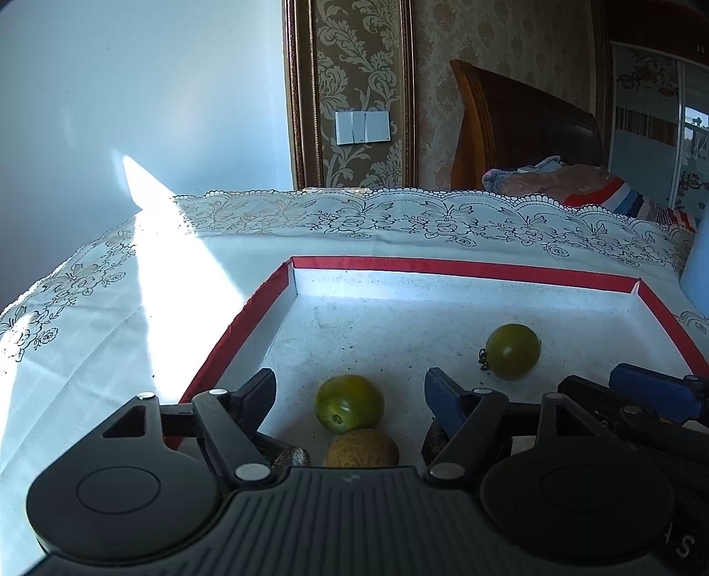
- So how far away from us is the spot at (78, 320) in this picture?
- 244 mm.
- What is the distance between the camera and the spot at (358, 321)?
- It's roughly 237 mm from the lens.
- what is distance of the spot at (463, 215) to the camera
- Roughly 433 mm from the viewpoint.
